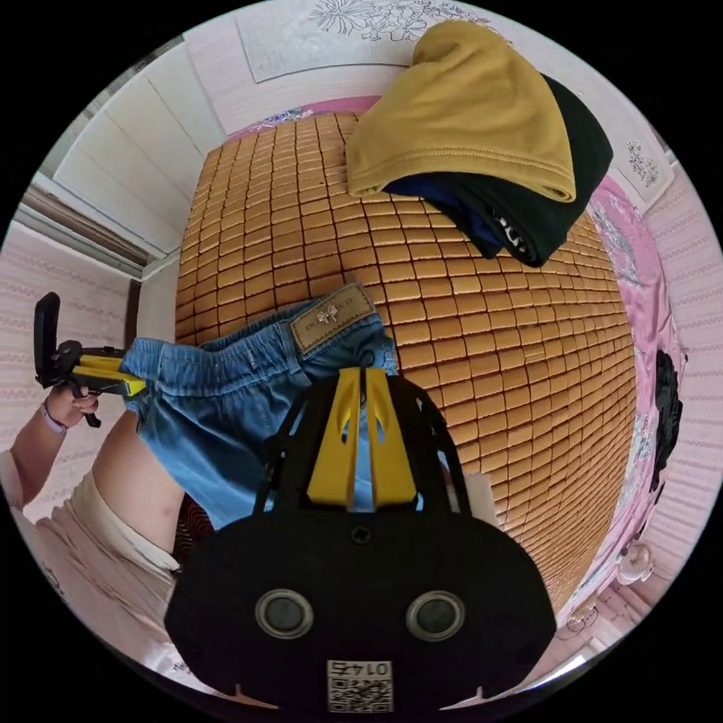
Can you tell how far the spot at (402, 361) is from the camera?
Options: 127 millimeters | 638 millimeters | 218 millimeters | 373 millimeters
218 millimeters
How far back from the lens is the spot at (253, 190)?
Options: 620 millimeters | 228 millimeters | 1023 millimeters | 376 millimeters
228 millimeters
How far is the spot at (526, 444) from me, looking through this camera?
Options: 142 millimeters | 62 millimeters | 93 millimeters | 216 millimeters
216 millimeters
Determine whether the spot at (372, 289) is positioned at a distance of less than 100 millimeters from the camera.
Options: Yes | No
No
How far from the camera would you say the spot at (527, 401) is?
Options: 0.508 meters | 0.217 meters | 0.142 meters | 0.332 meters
0.217 meters
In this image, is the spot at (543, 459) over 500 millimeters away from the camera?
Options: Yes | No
No
